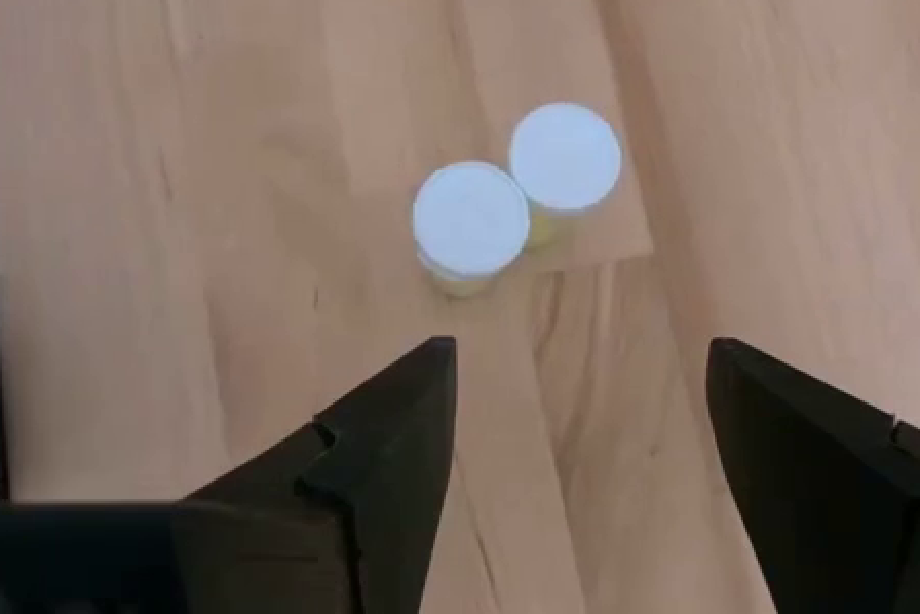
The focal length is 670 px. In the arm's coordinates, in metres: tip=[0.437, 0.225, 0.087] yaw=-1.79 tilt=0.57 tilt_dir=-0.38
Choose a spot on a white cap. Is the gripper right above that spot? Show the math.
White cap: pixel (565, 152)
Going straight down, the gripper lands at: (528, 371)
Offset right in the image: about 0.001 m
Offset up in the image: about 0.049 m
Image right, in the arm's axes = (cos(yaw), sin(yaw)) = (cos(-1.79), sin(-1.79)) = (-0.217, -0.976)
Image up, in the arm's axes = (-sin(yaw), cos(yaw)) = (0.976, -0.217)
Move = offset right * image right + offset up * image up = 0.001 * (-0.217, -0.976) + 0.049 * (0.976, -0.217) = (0.048, -0.012) m
New position = tip + move = (0.437, 0.225) + (0.048, -0.012) = (0.485, 0.213) m
Length of the move = sqrt(0.048^2 + (-0.012)^2) = 0.049 m
Lined up (within 0.02 m)? 0.049 >= 0.02, so no
